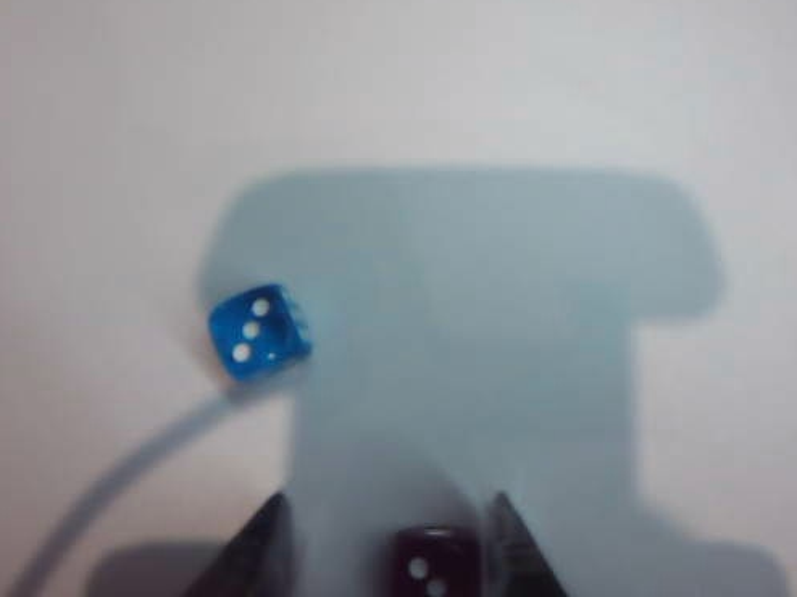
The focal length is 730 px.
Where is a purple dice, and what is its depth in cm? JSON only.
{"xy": [429, 560], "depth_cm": 10.3}
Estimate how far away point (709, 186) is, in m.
0.12
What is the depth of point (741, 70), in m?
0.13
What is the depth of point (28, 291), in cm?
12.1
